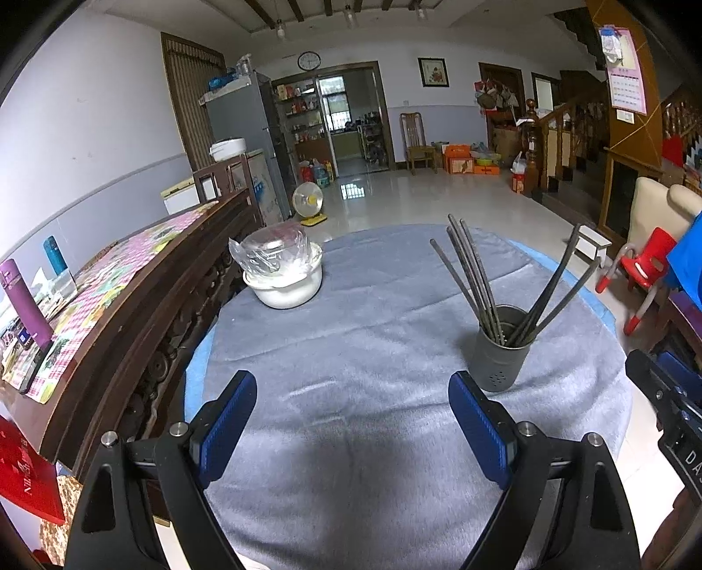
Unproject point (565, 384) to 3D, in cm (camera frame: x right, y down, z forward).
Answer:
(31.6, 12.3, 28.7)

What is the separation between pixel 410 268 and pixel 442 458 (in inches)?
16.70

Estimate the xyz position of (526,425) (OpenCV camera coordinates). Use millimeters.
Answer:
(59, 42, 69)

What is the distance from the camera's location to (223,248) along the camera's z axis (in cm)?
69.1

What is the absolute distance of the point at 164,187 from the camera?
5.061 ft

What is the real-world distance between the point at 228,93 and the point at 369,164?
2.950 m

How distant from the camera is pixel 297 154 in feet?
11.492

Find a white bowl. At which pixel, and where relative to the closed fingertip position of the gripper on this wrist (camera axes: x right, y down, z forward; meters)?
(289, 290), offset (-0.118, -0.054, 0.389)

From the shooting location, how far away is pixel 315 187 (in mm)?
2443

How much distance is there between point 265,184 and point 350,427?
2340 millimetres

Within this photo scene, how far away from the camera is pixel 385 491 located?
0.250 m

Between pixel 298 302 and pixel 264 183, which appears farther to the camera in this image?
pixel 264 183

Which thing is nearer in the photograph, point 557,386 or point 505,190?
point 557,386

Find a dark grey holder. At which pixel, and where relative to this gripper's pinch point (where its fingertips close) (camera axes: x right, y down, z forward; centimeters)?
[501, 350], offset (17.5, 2.3, 14.0)

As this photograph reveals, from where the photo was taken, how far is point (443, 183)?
3136 mm

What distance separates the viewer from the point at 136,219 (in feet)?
4.135

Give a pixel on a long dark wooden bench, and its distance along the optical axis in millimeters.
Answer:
(145, 285), 380 millimeters

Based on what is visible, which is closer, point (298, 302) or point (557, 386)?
point (557, 386)

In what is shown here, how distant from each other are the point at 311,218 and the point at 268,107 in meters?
1.365

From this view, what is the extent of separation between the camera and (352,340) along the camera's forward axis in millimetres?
456
